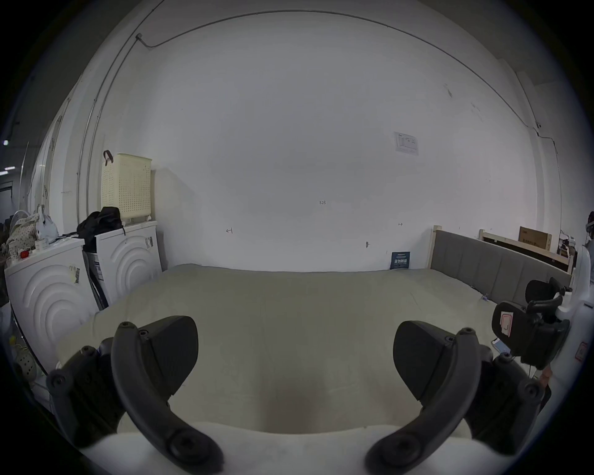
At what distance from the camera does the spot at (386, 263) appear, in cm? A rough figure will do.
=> Estimated at 121 cm.
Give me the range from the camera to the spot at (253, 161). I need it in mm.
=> Close to 1070 mm.
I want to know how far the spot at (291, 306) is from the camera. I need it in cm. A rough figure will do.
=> The spot at (291, 306) sits about 72 cm away.
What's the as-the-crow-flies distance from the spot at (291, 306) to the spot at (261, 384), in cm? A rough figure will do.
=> I get 40 cm.
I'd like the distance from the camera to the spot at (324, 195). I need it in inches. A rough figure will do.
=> It's 44 in away.
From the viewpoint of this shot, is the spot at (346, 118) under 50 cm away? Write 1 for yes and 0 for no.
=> 0
